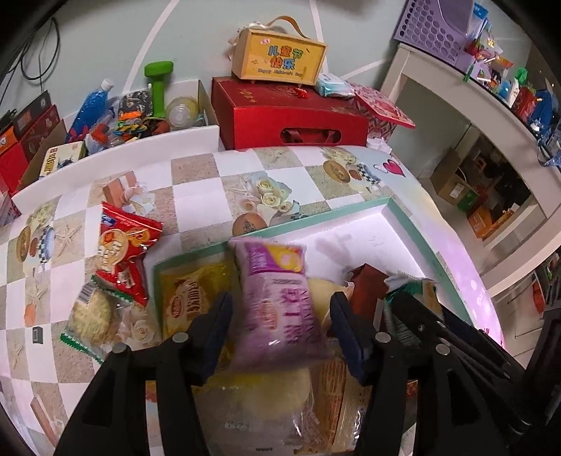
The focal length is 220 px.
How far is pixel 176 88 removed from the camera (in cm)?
39.8

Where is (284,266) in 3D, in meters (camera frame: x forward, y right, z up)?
(0.139, 0.003, -0.016)

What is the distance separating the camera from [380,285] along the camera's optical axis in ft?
0.60

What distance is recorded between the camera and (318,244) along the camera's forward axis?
0.23 meters

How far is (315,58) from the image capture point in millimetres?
381

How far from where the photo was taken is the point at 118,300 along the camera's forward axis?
0.502ft

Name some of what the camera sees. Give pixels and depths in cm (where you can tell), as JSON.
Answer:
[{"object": "teal-rimmed white box", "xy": [410, 224], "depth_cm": 24.1}, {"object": "pale round cake", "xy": [94, 315]}, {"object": "red gift box", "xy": [288, 115], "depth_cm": 35.4}, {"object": "red snack packet", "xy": [122, 245], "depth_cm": 13.9}, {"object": "patterned desk", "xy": [196, 182], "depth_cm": 24.3}, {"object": "yellow packet", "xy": [189, 298], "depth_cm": 12.6}]

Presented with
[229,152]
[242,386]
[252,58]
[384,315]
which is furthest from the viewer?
[252,58]

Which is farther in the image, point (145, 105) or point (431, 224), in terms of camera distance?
point (145, 105)

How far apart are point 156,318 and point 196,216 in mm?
115

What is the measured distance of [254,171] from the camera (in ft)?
0.90

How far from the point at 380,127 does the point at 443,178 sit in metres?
1.16

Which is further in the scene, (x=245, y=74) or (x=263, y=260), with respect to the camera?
(x=245, y=74)

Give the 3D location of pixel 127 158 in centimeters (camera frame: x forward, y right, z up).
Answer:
(23.1, -21.2, 11.7)

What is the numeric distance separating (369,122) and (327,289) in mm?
540

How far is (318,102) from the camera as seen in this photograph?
403 mm

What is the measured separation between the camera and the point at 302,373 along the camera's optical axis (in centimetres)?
12.5

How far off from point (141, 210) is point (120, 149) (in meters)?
0.11
